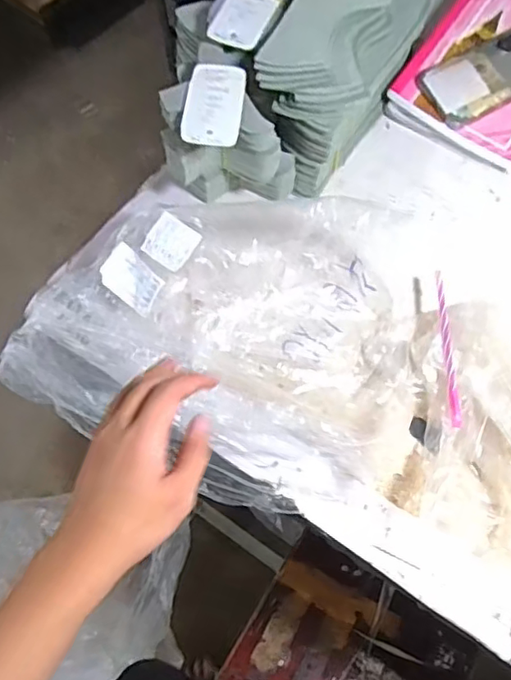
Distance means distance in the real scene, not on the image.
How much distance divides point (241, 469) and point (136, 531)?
0.19m

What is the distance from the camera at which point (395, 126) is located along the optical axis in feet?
2.57

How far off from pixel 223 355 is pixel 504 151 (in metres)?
0.41

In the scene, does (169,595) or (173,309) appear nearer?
(173,309)

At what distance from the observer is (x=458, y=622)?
1.652ft

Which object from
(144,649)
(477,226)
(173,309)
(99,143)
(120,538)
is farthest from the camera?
(99,143)

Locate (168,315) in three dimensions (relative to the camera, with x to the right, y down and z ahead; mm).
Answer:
(-86, -21, 628)

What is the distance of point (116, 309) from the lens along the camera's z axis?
2.123ft

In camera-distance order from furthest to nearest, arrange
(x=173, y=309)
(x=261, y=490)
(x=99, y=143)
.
(x=99, y=143) > (x=173, y=309) > (x=261, y=490)

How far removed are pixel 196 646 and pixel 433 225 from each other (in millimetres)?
1024

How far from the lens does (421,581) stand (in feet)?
1.70

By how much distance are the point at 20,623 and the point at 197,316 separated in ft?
1.17

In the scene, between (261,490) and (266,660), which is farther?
(266,660)

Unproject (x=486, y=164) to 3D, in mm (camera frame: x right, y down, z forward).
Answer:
(282, -209, 744)

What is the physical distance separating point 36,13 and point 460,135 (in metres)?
1.85

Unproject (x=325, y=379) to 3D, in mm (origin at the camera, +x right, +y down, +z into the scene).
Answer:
(72, 42, 612)

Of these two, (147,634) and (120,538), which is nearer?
(120,538)

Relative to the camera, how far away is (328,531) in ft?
1.78

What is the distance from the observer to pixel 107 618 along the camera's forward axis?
123.3 cm

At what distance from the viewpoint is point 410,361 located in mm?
604

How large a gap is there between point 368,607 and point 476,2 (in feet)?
2.65

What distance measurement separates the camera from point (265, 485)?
21.44 inches

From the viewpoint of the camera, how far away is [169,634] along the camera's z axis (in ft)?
4.12
